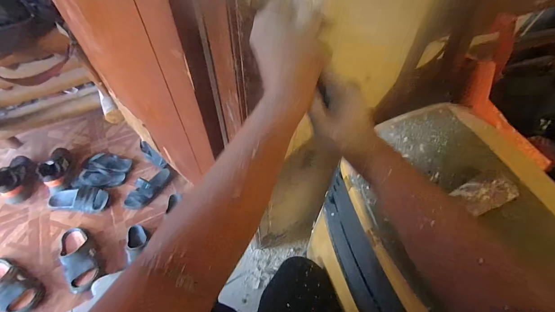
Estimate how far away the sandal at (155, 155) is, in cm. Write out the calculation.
Edge pixels: (139, 141), (168, 166)
Real size ≈ 21.3 cm
Size in the image = √((168 - 139)² + (166 - 141)²) = 38 px
Focal length ≈ 250 px
Distance = focal length · real size / size in the image = 250 · 21.3 / 38 = 140.1 cm
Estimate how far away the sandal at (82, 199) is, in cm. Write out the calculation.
Edge pixels: (49, 196), (108, 202)
Real size ≈ 28.7 cm
Size in the image = √((108 - 49)² + (202 - 196)²) = 59 px
Distance = focal length · real size / size in the image = 250 · 28.7 / 59 = 121.6 cm
